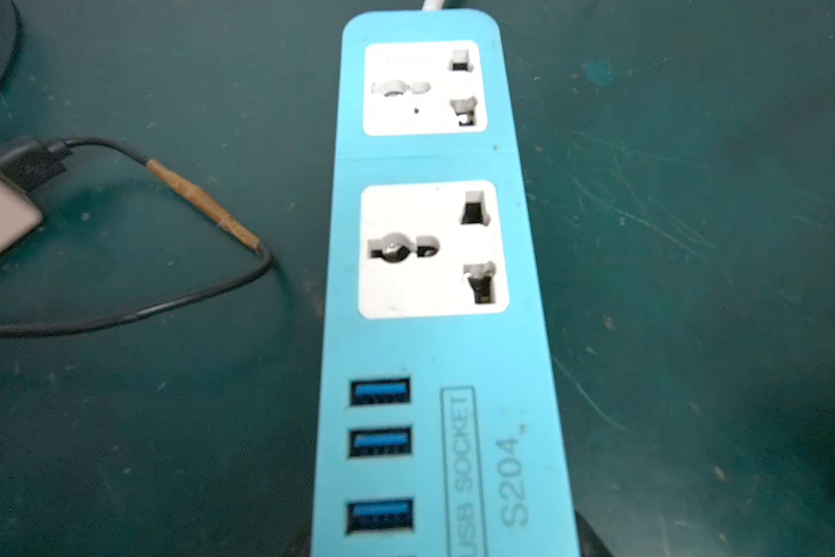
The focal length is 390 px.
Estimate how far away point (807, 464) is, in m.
0.101
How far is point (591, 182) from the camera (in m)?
0.131
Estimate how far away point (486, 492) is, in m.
0.070
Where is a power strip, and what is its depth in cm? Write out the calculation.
Location: (440, 347)
Edge pixels: (323, 340), (547, 340)
Span in the image = 547 - 323 = 224 px
True span: about 4.5 cm
Depth = focal length * true span / span in the image = 390 * 4.5 / 224 = 7.8 cm
